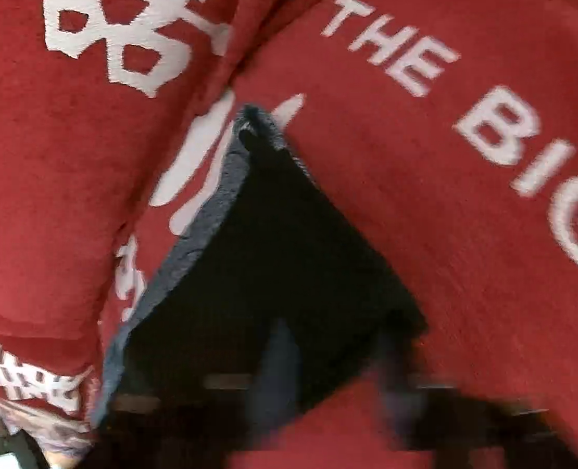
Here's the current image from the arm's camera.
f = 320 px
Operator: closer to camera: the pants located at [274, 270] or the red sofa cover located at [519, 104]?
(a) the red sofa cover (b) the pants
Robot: (a) the red sofa cover
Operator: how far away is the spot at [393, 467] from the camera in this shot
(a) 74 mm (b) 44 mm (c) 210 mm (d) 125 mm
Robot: (d) 125 mm
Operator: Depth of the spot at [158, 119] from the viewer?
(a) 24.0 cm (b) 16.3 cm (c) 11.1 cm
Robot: (a) 24.0 cm
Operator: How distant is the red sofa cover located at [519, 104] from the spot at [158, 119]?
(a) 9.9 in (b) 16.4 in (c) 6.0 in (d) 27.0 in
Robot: (a) 9.9 in
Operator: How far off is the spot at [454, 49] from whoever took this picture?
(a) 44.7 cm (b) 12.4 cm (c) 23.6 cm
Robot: (b) 12.4 cm
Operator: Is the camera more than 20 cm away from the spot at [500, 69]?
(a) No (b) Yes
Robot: (a) No
